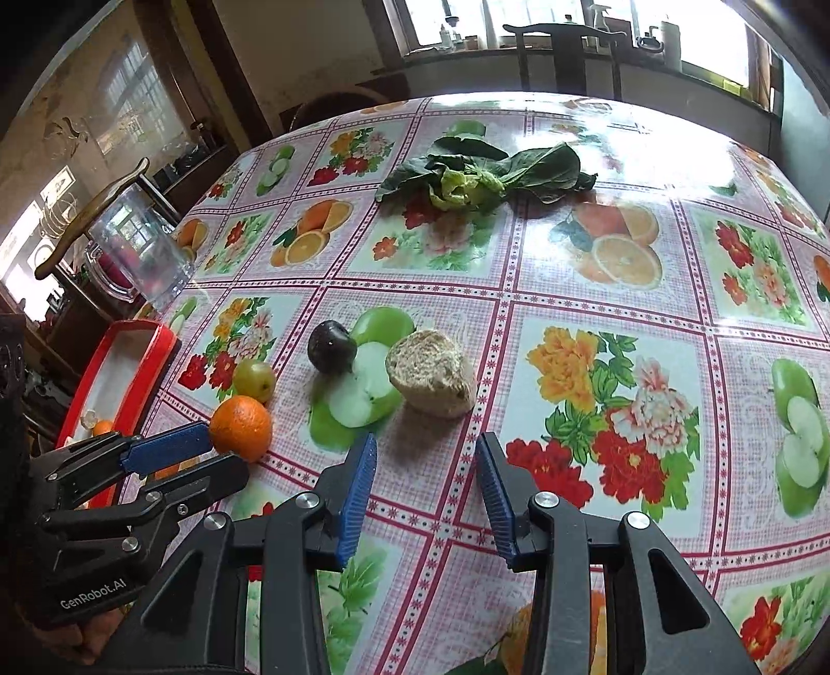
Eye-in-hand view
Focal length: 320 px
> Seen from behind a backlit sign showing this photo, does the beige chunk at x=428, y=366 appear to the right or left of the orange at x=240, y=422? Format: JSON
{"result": "left"}
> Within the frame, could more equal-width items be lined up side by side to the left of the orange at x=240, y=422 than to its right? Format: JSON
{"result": "no"}
